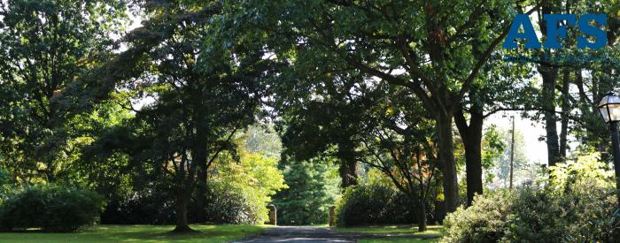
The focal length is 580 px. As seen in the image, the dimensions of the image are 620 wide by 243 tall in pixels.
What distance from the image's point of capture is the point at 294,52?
723 inches

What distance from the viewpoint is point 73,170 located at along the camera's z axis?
29812 mm

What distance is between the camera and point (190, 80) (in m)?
21.6

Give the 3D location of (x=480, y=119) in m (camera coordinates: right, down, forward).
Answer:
(5.47, -0.06, 18.69)

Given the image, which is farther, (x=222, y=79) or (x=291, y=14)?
(x=222, y=79)

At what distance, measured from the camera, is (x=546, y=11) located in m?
20.0

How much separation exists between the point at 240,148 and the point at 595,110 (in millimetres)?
14034

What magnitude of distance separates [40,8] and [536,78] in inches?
937

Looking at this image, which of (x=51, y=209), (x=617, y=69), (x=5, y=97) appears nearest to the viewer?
(x=617, y=69)

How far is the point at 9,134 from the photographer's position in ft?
94.5

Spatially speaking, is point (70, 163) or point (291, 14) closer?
point (291, 14)

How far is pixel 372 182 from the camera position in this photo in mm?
30016

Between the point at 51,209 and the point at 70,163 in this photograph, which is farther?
the point at 70,163

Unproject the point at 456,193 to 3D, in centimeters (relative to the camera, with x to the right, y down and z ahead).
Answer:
(375, 184, 1492)

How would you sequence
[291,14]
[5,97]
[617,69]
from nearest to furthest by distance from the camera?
1. [291,14]
2. [617,69]
3. [5,97]

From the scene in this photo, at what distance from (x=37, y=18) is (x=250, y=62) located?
1535 centimetres

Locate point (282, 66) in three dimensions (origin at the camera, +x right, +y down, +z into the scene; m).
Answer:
(-0.98, -1.94, 20.56)

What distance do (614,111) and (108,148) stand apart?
16396 mm

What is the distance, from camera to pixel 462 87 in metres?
14.4

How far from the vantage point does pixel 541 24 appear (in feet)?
66.7

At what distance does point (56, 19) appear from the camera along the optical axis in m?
30.7

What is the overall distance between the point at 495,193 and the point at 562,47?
895cm

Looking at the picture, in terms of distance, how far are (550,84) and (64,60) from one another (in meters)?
24.2
